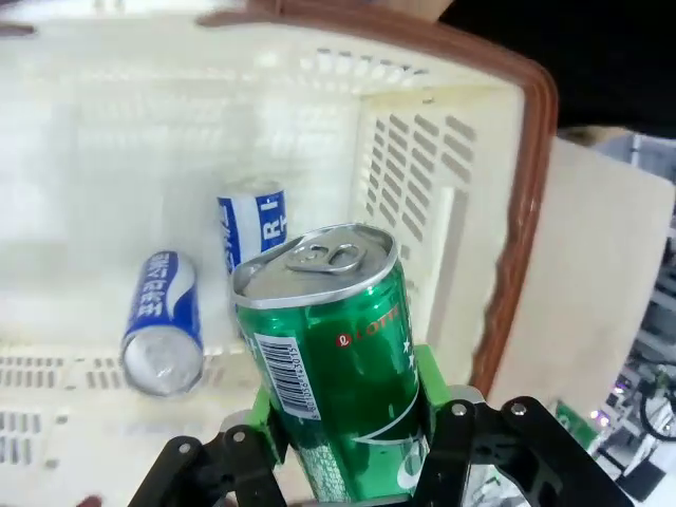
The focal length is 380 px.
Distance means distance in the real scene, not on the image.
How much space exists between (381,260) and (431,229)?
151 mm

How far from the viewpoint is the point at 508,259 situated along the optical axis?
0.181 m

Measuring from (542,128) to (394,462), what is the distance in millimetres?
159

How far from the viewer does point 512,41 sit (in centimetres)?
36.9

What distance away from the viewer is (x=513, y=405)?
9.8 cm

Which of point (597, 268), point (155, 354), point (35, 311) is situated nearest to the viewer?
point (155, 354)

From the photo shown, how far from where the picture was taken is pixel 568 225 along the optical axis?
487 mm

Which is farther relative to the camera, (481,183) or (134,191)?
(134,191)

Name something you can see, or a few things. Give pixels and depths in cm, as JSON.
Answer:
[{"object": "held green can", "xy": [338, 358], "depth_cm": 9.9}, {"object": "blue-and-white can", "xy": [162, 316], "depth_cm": 21.8}]

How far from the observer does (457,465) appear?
7.9 centimetres

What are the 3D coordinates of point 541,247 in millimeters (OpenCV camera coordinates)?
(275, -17, 477)

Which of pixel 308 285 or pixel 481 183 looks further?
pixel 481 183

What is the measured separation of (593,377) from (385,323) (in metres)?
0.840

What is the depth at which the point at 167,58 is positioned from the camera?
0.184m

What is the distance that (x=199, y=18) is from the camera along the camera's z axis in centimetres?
10.9

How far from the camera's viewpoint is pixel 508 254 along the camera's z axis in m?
0.180

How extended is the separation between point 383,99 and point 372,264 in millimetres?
233

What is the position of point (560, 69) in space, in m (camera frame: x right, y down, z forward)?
(0.252, -0.219, 0.351)
